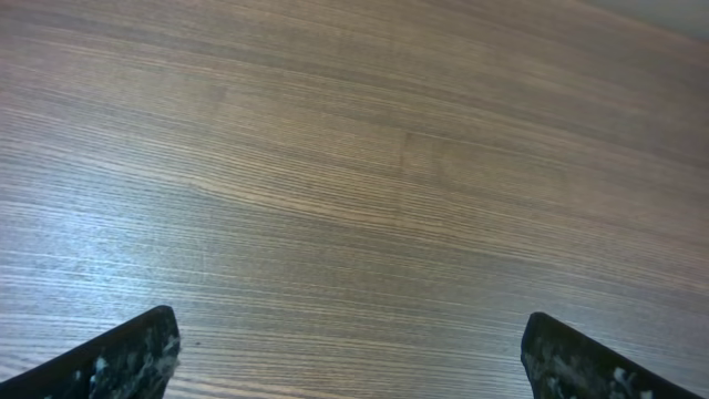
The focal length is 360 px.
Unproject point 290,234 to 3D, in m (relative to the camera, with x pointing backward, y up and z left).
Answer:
(-0.276, -0.026, 0.049)

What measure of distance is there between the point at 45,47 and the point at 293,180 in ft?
0.755

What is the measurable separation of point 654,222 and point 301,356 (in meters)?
0.373

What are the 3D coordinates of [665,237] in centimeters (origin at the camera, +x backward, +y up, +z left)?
(-36.0, -3.8, -31.4)

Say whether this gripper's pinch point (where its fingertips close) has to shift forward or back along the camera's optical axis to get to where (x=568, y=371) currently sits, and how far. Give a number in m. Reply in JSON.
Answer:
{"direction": "back", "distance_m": 0.019}

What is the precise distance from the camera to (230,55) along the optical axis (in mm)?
328

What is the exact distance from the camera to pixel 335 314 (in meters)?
0.260

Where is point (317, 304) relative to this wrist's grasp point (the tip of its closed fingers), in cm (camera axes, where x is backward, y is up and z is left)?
(-16.4, -4.1, 2.6)

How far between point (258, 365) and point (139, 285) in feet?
0.316

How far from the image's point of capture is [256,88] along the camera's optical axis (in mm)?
320

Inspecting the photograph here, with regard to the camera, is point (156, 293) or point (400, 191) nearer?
point (156, 293)

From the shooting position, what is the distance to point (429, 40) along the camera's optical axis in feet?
1.292

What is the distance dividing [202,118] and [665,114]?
1.734 feet

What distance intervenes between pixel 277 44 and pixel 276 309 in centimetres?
24.6

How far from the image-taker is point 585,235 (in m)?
0.338

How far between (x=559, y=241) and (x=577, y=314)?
6.5 cm

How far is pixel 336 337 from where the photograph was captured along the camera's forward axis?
254mm

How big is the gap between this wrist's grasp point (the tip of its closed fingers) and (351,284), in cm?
17.8

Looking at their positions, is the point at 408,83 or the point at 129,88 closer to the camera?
the point at 129,88

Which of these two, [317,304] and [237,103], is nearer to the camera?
[317,304]

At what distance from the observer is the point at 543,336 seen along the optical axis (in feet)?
0.284

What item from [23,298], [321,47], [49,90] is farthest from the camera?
[321,47]

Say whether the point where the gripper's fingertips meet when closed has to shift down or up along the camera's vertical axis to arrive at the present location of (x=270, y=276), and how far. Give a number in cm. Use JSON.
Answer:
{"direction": "down", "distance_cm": 2.2}

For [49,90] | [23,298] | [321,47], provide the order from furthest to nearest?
[321,47], [49,90], [23,298]

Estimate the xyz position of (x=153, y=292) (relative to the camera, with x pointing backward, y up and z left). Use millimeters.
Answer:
(-239, -61, 135)

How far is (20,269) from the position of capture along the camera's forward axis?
0.227m

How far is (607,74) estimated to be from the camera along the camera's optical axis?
44.1 cm
